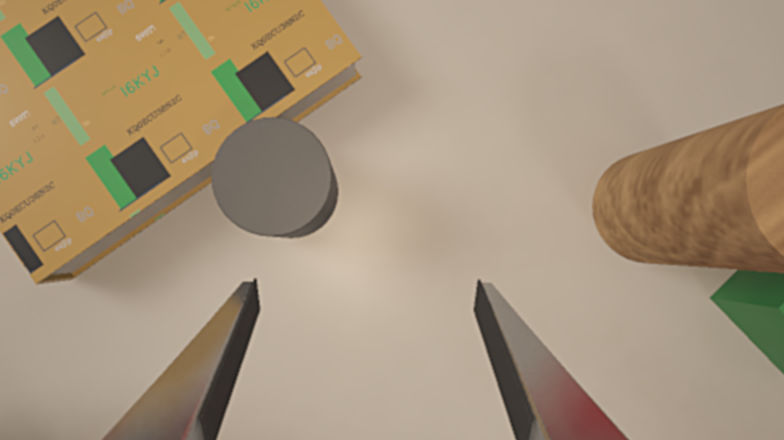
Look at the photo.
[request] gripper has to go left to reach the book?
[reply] Yes.
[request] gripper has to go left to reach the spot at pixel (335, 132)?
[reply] Yes.
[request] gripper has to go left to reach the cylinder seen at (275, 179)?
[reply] Yes.
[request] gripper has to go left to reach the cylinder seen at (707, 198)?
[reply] No.
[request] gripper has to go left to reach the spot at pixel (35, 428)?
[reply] Yes.
